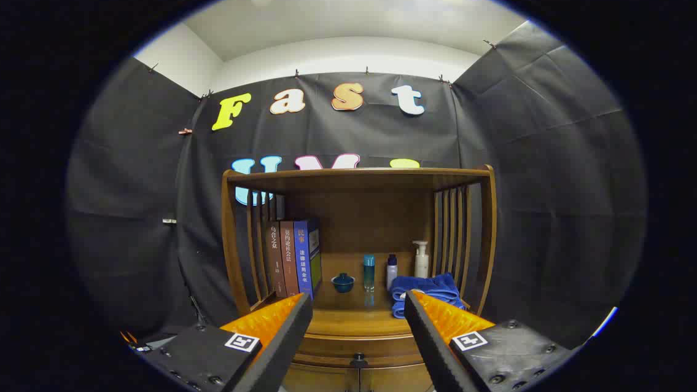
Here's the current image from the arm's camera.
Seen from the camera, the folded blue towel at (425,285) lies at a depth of 51 centimeters.
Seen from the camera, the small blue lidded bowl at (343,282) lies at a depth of 65 centimeters.
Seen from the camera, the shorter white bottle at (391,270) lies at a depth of 66 centimeters.
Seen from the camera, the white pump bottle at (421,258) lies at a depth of 68 centimeters.
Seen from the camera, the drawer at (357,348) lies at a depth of 36 centimeters.
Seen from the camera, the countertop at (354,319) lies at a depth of 45 centimeters.
